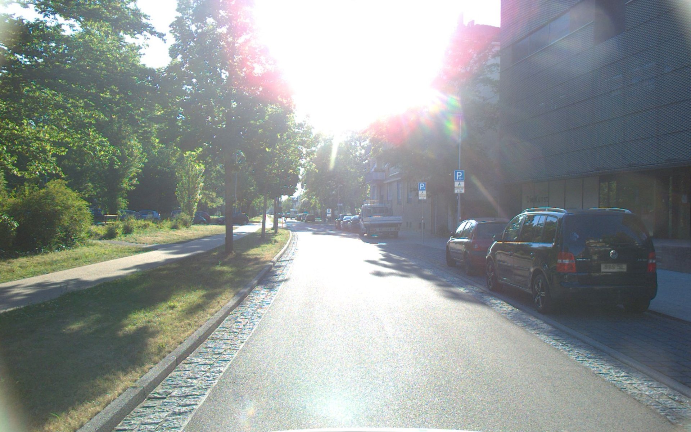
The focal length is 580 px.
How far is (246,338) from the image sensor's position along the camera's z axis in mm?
8026

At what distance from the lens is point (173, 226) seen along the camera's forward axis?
36220 mm

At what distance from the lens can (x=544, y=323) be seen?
9249 millimetres

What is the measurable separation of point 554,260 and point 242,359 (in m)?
5.00

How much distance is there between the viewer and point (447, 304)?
10.7 meters

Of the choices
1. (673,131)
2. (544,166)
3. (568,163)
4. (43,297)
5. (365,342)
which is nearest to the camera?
(365,342)

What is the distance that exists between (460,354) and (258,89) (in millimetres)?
11433

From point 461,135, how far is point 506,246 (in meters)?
24.6

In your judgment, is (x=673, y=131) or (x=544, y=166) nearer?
(x=673, y=131)

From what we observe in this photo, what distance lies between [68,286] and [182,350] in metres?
6.56

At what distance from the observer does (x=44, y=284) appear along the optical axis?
537 inches

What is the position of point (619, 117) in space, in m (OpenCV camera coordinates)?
(11.29, -3.80, 24.47)

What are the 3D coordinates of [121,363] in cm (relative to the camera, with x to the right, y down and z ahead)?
(-257, 161, 651)

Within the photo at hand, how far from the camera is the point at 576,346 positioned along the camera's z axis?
304 inches

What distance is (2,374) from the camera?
591 centimetres

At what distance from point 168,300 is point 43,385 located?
4.88 meters

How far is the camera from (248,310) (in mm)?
10341

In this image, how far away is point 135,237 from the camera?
88.1ft

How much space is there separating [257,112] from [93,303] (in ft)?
35.5

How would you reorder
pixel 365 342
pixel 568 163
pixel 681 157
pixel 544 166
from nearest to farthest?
pixel 365 342
pixel 681 157
pixel 568 163
pixel 544 166

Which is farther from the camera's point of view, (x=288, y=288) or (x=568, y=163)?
(x=568, y=163)

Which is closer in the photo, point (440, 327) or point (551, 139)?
point (440, 327)

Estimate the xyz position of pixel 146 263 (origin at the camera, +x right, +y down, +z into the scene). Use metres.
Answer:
(-6.09, 1.44, 17.31)
